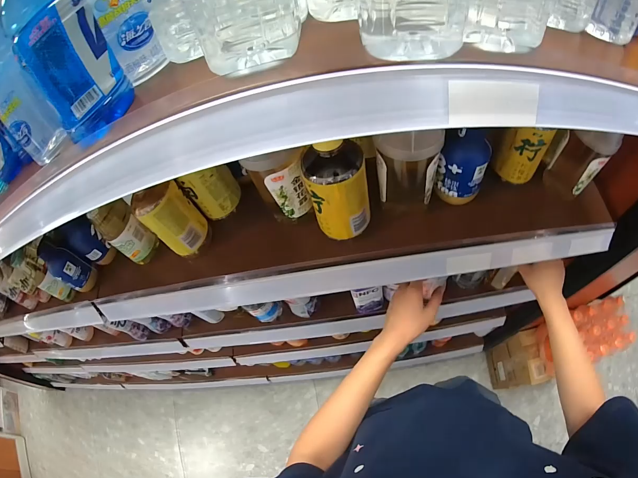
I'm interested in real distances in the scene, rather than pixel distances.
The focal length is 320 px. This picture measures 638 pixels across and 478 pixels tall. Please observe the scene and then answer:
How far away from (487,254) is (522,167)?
5.25 inches

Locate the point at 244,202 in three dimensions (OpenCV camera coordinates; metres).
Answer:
(-0.113, -0.055, 0.476)

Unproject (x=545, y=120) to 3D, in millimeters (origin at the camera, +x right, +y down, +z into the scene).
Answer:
(145, -86, 167)

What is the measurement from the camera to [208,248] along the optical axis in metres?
0.487

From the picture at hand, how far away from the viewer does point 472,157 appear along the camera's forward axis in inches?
13.28

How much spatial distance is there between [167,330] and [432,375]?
3.767 ft

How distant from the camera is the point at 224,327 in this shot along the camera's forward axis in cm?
77.5

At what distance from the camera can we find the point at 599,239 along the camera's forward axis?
358 millimetres

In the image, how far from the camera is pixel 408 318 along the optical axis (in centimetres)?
43.7

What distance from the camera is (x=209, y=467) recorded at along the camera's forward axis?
1352 mm

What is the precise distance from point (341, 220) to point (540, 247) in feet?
0.927

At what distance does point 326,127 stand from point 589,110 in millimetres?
187

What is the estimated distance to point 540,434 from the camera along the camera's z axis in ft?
3.502

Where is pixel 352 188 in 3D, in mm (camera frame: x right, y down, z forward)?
(34, -52, 331)

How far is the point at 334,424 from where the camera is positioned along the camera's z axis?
13.88 inches

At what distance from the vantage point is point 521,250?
0.383 metres

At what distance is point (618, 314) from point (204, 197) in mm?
1077
